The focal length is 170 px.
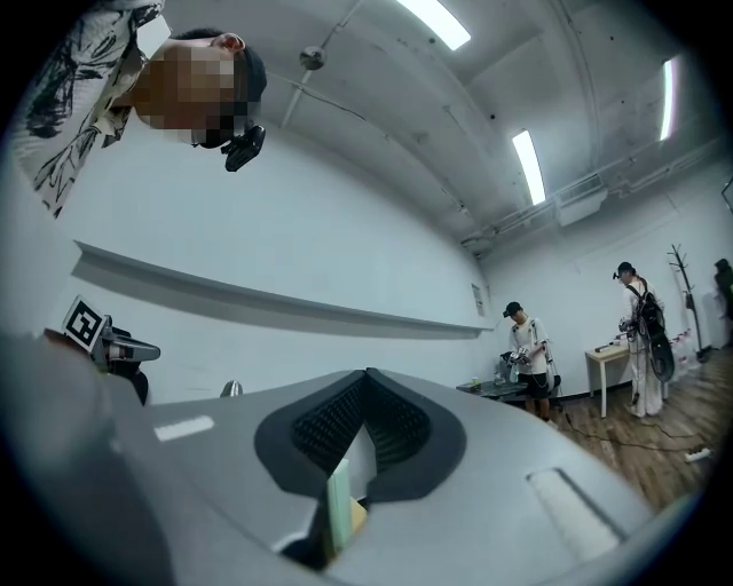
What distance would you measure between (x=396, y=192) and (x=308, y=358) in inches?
80.81

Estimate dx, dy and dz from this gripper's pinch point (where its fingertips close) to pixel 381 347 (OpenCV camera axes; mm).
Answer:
(120, 422, 1196)

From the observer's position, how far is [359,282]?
1.175 meters

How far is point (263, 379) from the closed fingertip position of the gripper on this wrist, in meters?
0.952

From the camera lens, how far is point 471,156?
1.661 m

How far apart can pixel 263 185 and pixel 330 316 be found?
97.5 centimetres

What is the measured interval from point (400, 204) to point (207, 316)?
2080 mm

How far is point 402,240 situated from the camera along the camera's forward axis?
1.697 m

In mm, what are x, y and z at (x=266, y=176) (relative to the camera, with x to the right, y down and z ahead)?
(-688, -748, 965)

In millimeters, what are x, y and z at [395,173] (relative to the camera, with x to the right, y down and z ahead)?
(332, -1329, 1808)

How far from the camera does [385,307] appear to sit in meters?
1.246

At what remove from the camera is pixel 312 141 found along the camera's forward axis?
1364mm

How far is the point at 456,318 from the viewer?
6.219 feet

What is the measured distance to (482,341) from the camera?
254.9 cm

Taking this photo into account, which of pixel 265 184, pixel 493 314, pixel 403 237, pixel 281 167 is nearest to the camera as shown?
pixel 265 184

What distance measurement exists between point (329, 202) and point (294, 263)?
62.8cm

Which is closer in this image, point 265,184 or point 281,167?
point 265,184

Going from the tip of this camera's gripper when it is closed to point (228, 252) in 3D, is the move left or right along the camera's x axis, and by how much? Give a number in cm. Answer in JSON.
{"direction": "left", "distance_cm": 68.3}

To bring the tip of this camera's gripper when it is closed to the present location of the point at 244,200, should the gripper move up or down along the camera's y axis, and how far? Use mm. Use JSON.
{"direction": "up", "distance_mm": 557}

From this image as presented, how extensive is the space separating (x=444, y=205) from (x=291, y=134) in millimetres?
2098

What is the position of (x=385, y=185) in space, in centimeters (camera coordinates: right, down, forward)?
(21.4, -119.7, 188.5)

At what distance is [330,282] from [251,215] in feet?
2.001

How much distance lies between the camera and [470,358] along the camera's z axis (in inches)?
84.89

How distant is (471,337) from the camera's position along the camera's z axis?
2358mm

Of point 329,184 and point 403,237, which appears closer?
point 329,184

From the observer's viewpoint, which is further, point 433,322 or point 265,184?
point 433,322

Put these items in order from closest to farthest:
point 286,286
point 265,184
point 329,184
point 286,286
point 265,184
point 329,184
